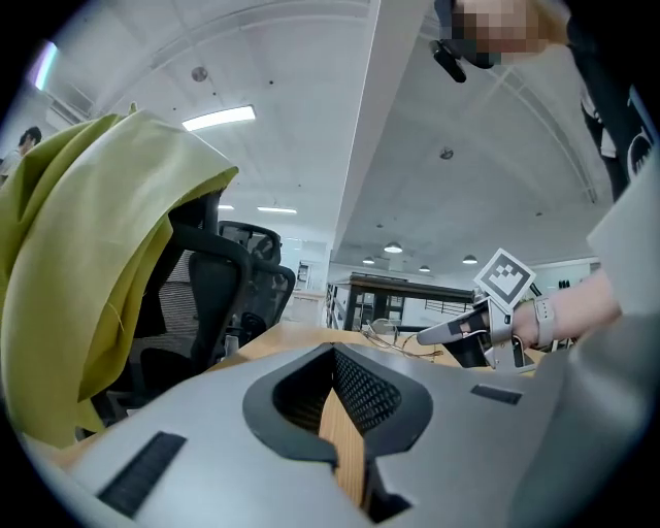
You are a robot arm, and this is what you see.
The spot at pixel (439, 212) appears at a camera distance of 3.8 m.
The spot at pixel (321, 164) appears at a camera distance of 3.4 m.
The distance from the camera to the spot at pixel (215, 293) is 0.3 m.
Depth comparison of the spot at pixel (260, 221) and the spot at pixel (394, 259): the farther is the spot at pixel (394, 259).
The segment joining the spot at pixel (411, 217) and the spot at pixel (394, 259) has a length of 2.3 m.
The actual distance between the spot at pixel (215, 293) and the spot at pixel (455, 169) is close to 3.9 m.
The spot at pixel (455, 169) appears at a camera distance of 2.3 m.
